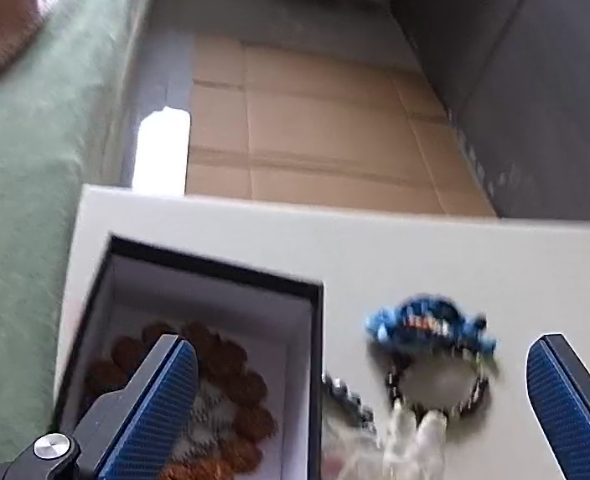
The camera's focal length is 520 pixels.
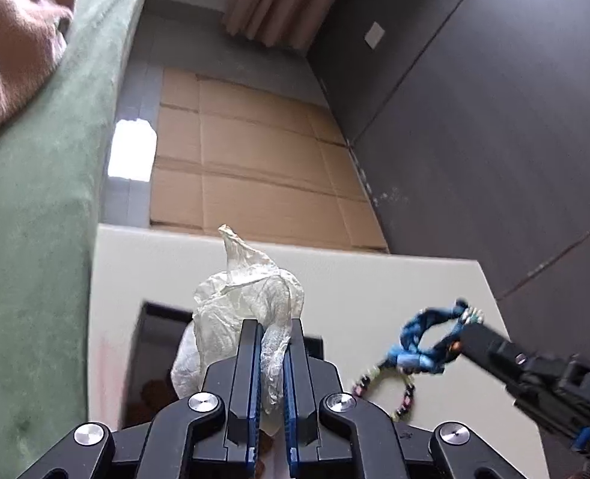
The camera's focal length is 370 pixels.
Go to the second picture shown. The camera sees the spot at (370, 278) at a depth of 0.341 metres.
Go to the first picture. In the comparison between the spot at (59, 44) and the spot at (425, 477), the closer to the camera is the spot at (425, 477).
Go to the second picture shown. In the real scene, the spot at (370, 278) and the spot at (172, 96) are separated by 0.979 metres, point to point.
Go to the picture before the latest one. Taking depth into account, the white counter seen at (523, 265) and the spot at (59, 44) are 0.437 metres apart.
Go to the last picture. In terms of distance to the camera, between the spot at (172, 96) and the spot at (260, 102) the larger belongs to the spot at (260, 102).
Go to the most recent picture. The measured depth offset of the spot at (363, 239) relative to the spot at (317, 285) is 0.761 metres.
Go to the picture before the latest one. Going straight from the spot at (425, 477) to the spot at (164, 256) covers 0.162 metres.
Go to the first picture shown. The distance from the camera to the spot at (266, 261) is 0.316 metres.
